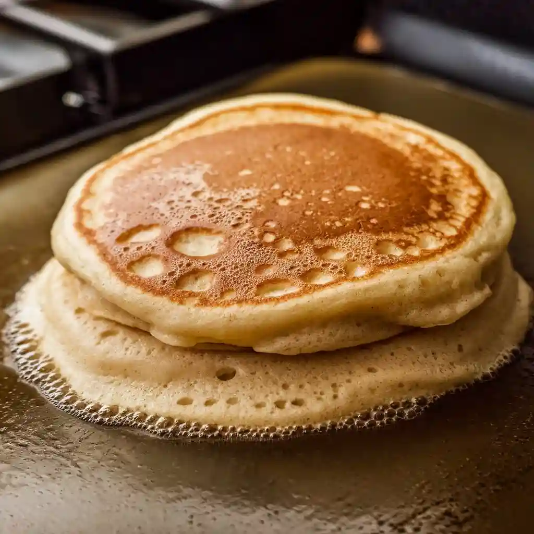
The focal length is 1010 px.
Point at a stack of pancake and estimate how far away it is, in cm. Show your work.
Pixel: (275, 274)
Edge pixels: (13, 311), (507, 240)
Span in the image = sqrt((507 - 13)^2 + (311 - 240)^2) = 499 px
True span: about 11.9 cm
Distance from the camera = focal length * true span / span in the image = 1010 * 11.9 / 499 = 24.1 cm
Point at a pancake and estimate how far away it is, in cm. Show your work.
Pixel: (247, 378)
Edge pixels: (20, 367), (509, 355)
Span in the image = sqrt((509 - 20)^2 + (367 - 355)^2) = 489 px
True span: about 11.4 cm
Distance from the camera = focal length * true span / span in the image = 1010 * 11.4 / 489 = 23.5 cm
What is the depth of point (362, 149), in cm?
27.5
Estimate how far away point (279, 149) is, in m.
0.27
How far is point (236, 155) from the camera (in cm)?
27.1
